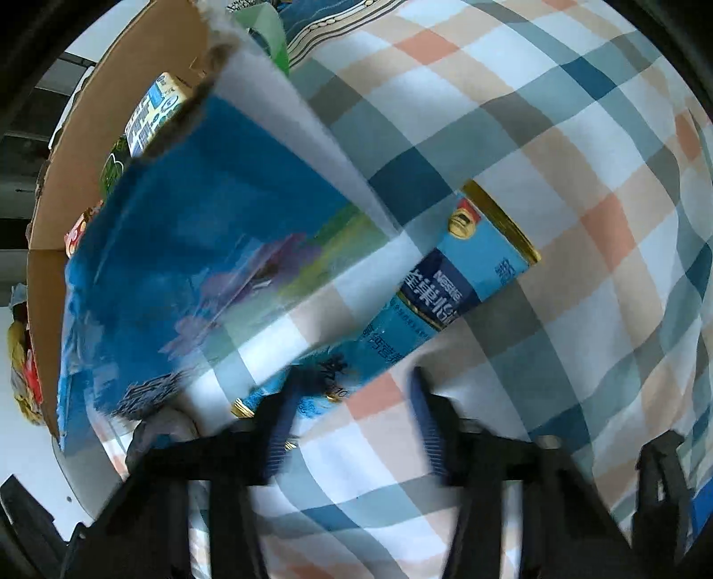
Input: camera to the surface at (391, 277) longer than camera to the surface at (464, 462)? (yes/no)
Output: Yes
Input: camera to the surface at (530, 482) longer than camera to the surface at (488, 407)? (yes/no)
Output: No
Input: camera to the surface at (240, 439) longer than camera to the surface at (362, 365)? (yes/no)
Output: No
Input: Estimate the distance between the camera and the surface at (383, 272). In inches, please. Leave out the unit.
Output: 4.8
